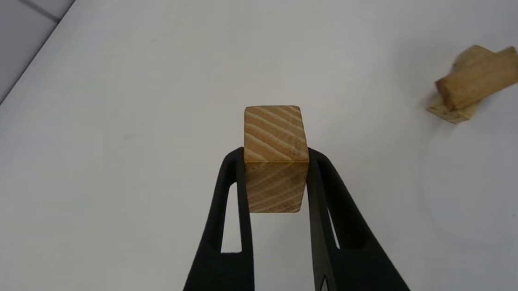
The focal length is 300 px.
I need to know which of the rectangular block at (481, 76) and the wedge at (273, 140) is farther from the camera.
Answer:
rectangular block
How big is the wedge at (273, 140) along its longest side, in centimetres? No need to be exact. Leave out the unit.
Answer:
5
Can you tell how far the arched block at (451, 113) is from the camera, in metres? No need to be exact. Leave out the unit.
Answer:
0.27
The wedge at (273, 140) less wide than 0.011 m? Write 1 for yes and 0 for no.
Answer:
0
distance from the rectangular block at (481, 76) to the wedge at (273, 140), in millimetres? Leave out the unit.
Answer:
224
